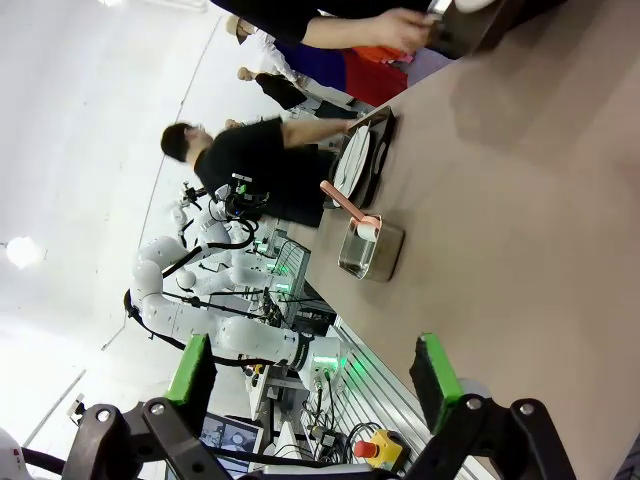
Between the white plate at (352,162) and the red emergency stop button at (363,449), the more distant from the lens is the white plate.
